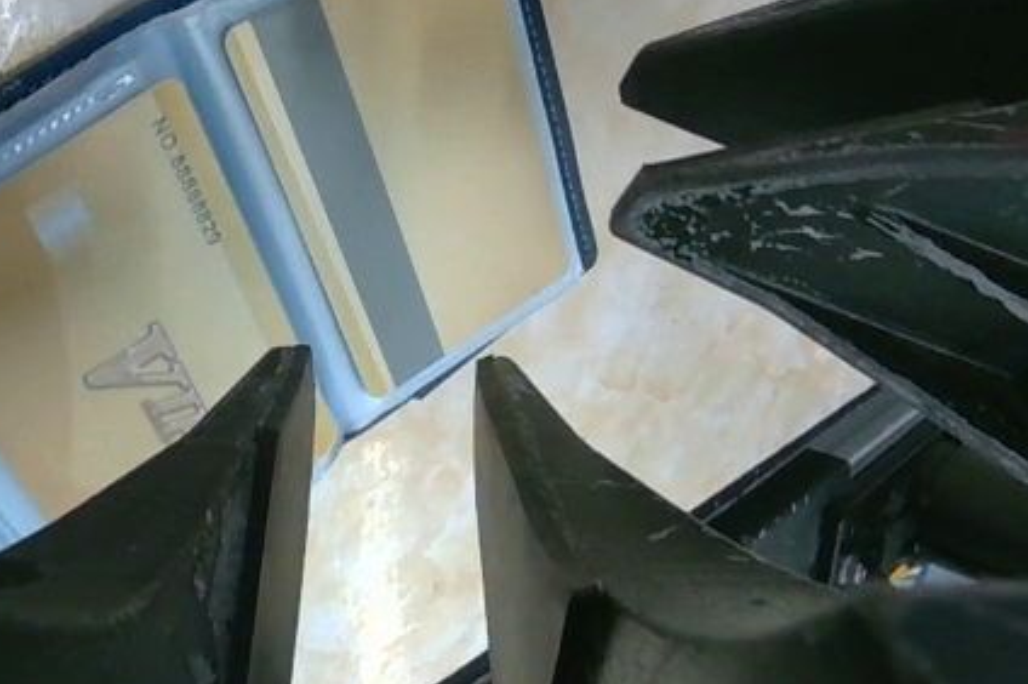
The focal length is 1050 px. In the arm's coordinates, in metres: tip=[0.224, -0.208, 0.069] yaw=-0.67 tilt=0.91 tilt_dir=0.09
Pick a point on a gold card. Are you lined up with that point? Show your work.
Gold card: at (86, 306)
Where the gripper would land if lowered vertically: (211, 305)
Offset right in the picture ≈ -0.023 m
Offset up in the picture ≈ 0.005 m
Picture right, in the arm's axes = (cos(yaw), sin(yaw)) = (cos(-0.67), sin(-0.67)) = (0.784, -0.621)
Picture up, in the arm's axes = (-sin(yaw), cos(yaw)) = (0.621, 0.784)
Move = offset right × picture right + offset up × picture up = -0.023 × (0.784, -0.621) + 0.005 × (0.621, 0.784) = (-0.015, 0.018) m
Goal = tip + move = (0.224, -0.208) + (-0.015, 0.018) = (0.209, -0.190) m
Distance to move = √((-0.015)² + 0.018²) = 0.023 m
Lined up (within 0.02 m)? 0.023 ≥ 0.02, so no
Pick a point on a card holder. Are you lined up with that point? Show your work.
Card holder: at (265, 173)
Where the gripper would land if lowered vertically: (211, 305)
Offset right in the picture ≈ 0.012 m
Offset up in the picture ≈ 0.021 m
Picture right, in the arm's axes = (cos(yaw), sin(yaw)) = (cos(-0.67), sin(-0.67)) = (0.784, -0.621)
Picture up, in the arm's axes = (-sin(yaw), cos(yaw)) = (0.621, 0.784)
Move = offset right × picture right + offset up × picture up = 0.012 × (0.784, -0.621) + 0.021 × (0.621, 0.784) = (0.022, 0.009) m
Goal = tip + move = (0.224, -0.208) + (0.022, 0.009) = (0.246, -0.199) m
Distance to move = √(0.022² + 0.009²) = 0.024 m
Lined up (within 0.02 m)? 0.024 ≥ 0.02, so no
